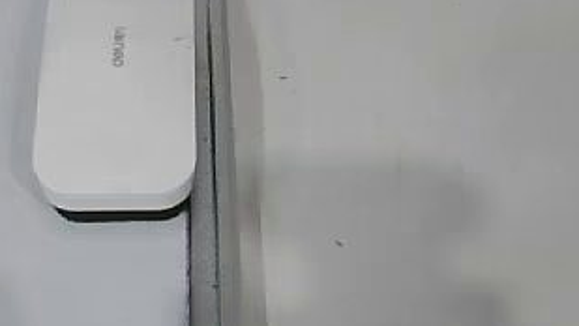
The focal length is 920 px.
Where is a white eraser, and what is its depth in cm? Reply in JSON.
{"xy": [115, 130], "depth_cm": 34.6}
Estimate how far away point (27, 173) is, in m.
0.371
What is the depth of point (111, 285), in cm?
33.9
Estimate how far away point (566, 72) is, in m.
0.429
